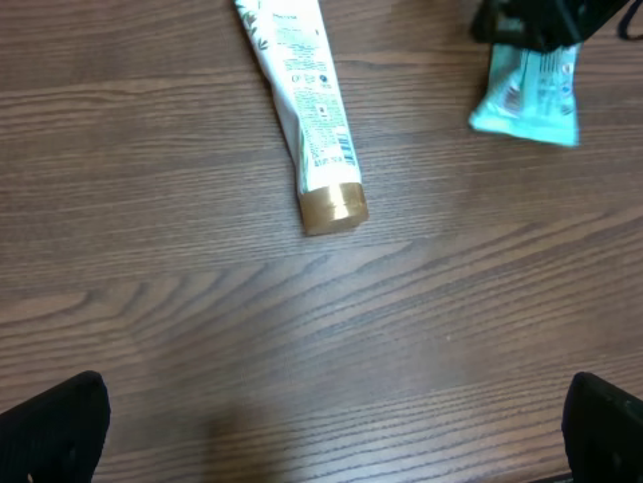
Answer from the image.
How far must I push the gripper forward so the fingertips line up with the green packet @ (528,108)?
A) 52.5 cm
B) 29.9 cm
B
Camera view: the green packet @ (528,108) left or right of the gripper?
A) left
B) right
B
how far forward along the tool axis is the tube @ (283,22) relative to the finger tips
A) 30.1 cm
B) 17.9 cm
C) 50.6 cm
A
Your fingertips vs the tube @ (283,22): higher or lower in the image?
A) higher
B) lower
B
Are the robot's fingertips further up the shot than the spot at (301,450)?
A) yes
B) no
A
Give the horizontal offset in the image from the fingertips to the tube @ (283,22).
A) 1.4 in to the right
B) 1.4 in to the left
B
